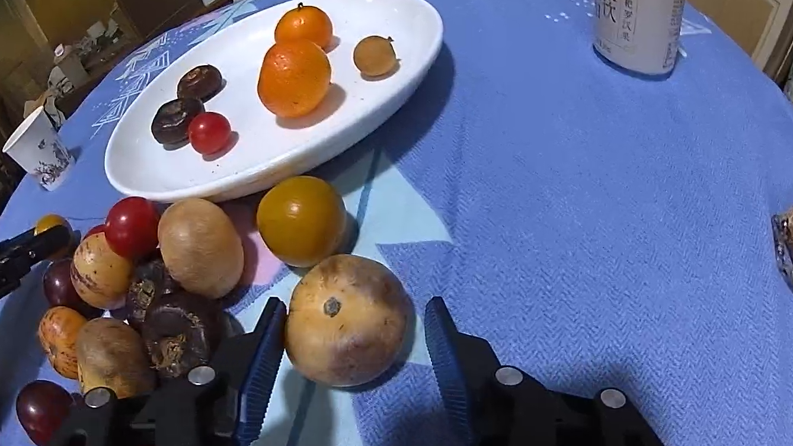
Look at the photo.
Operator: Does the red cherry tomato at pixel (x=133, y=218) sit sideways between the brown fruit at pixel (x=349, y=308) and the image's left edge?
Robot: Yes
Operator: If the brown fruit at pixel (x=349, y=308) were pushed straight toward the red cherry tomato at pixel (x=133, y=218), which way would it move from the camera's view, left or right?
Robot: Left
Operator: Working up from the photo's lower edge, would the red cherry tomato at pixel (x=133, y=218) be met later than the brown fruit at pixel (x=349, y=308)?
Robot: Yes
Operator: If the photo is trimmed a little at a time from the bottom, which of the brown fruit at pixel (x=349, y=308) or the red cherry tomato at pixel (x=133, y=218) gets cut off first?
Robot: The brown fruit
